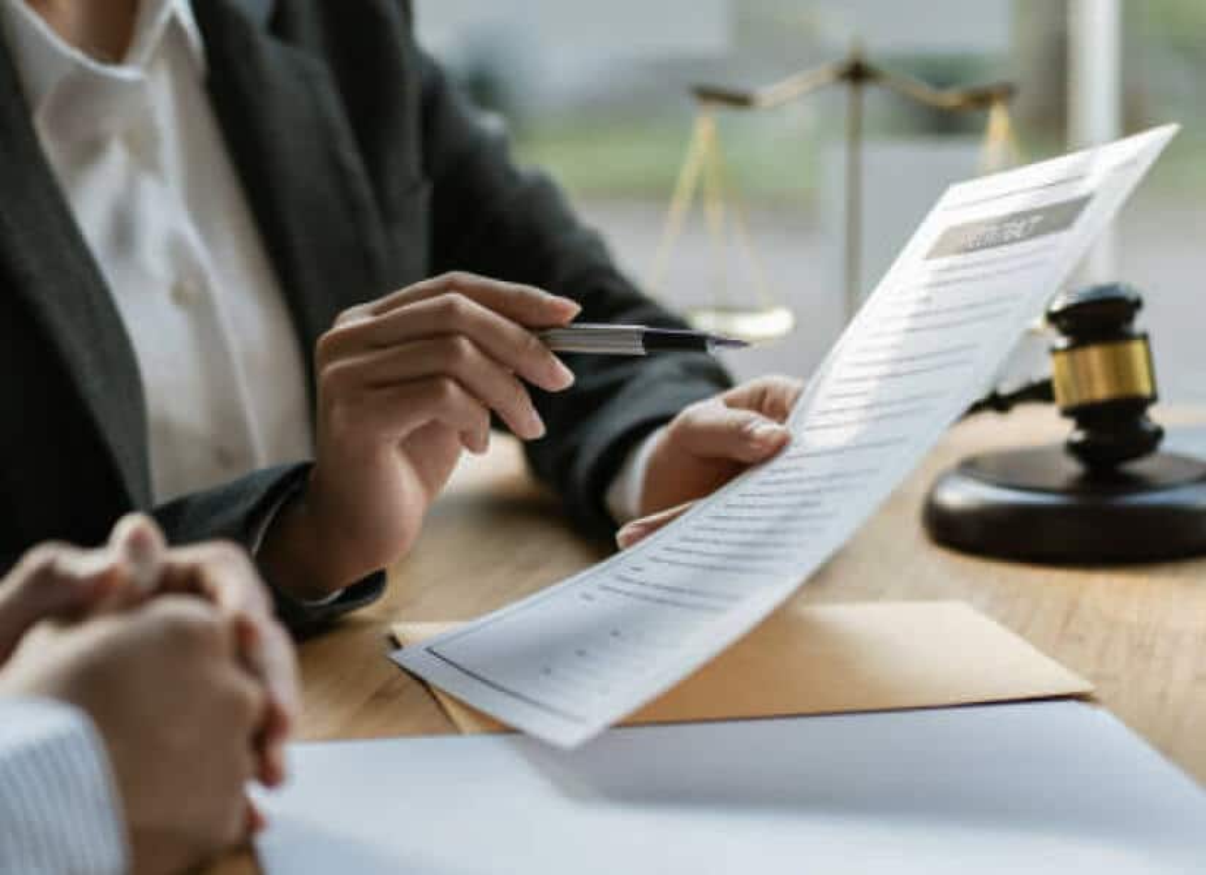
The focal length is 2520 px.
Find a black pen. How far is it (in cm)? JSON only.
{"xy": [633, 340], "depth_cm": 93.0}
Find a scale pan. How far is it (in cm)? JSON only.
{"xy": [743, 321], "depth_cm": 157.8}
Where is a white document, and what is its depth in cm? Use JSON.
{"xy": [821, 466], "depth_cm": 87.7}
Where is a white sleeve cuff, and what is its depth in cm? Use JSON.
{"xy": [630, 481], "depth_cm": 114.9}
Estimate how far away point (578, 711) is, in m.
0.812
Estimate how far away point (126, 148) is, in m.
1.241
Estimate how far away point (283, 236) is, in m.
1.265
